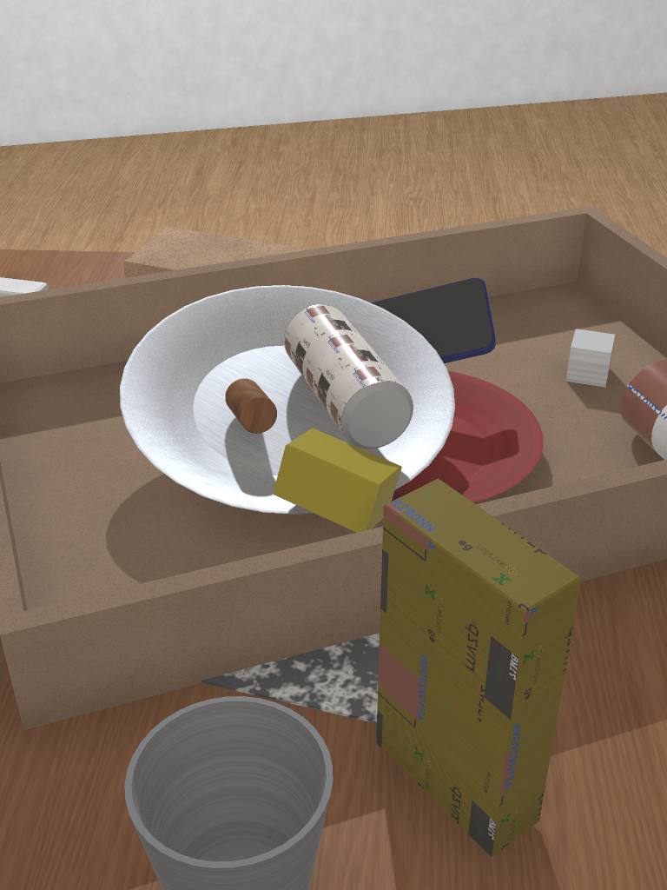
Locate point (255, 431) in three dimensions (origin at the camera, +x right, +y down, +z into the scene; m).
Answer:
(-0.055, -0.010, 0.757)

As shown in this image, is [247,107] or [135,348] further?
[247,107]

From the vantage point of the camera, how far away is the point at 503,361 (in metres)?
0.932

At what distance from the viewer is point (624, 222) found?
3.270 metres

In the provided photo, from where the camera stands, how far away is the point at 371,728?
602mm

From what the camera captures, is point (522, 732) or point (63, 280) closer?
point (522, 732)

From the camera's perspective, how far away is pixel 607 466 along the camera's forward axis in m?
0.804

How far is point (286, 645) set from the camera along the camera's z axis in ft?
2.093

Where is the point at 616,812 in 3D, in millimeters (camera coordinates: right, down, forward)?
(148, 192, 556)

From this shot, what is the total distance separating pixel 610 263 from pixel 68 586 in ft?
1.939

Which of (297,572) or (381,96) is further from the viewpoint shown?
(381,96)

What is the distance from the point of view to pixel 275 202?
340.8 cm

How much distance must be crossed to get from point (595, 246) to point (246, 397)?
0.438m

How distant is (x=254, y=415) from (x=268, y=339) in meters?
0.121

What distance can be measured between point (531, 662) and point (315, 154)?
350.0 cm

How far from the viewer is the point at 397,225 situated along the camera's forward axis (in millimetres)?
3252

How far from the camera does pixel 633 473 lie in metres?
0.675
